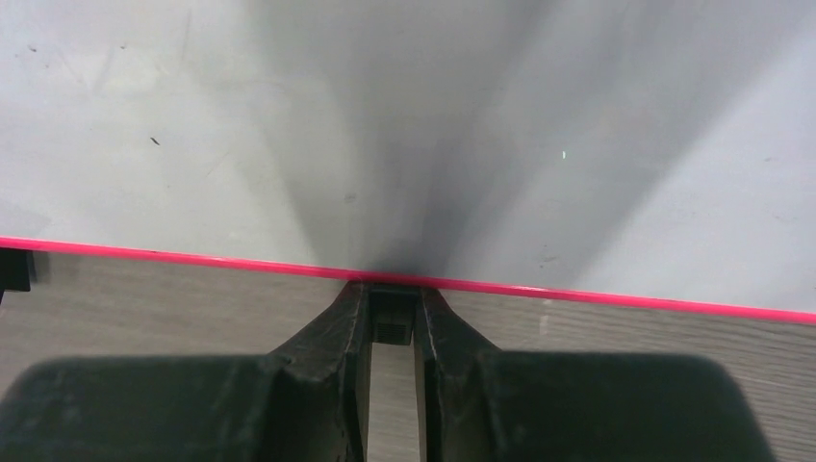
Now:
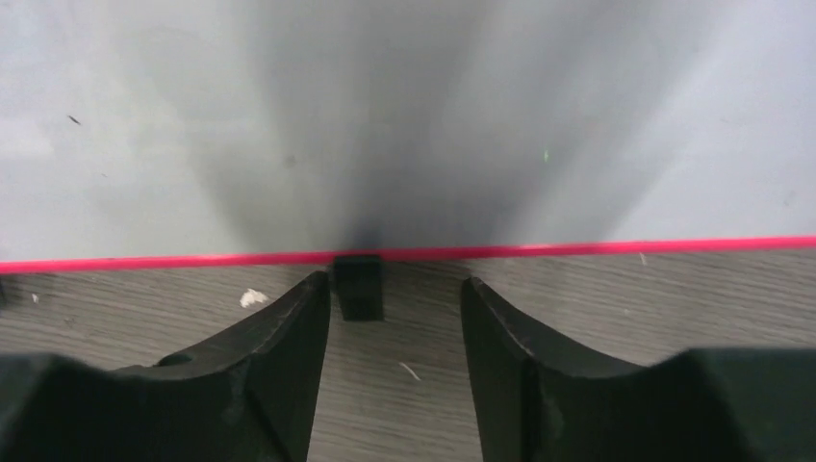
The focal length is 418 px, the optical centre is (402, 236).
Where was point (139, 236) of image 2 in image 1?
hidden
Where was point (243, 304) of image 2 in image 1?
hidden
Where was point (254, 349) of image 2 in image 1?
on the gripper
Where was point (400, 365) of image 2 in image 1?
out of view
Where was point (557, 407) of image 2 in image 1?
on the gripper
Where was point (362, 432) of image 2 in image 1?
out of view
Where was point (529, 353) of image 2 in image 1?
on the gripper
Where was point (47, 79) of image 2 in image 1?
out of view
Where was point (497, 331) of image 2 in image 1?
on the gripper
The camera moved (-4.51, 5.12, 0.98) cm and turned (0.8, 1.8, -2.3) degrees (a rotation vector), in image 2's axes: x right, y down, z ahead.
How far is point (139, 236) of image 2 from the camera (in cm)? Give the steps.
Same point in image 1: hidden, so can't triangulate
Estimated depth ≈ 14.9 cm
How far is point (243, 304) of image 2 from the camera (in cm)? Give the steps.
Same point in image 1: hidden, so can't triangulate
Estimated depth ≈ 15.5 cm
